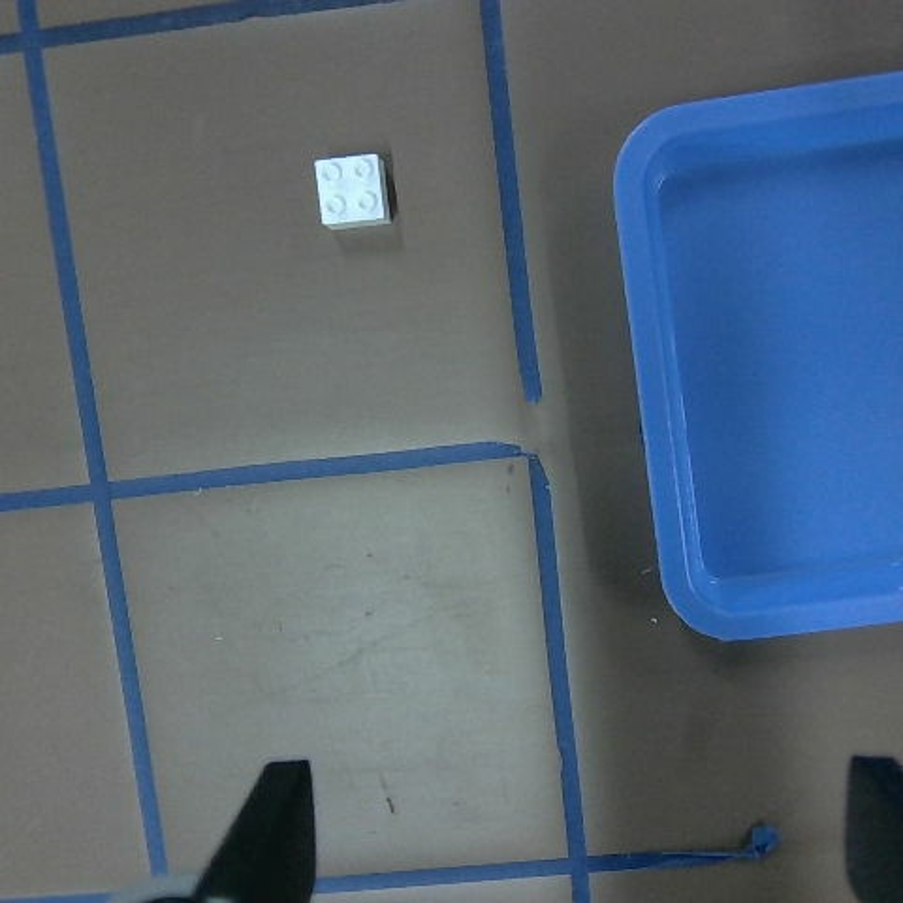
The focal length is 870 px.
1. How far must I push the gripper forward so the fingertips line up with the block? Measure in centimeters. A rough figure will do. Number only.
30
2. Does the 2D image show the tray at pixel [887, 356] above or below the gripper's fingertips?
above
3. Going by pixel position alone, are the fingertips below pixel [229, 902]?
no
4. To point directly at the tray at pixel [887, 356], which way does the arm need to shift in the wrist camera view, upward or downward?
up
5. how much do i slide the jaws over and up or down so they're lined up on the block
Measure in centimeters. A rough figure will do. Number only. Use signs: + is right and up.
(-10, 16)
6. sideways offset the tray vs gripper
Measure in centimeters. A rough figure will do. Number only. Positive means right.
18
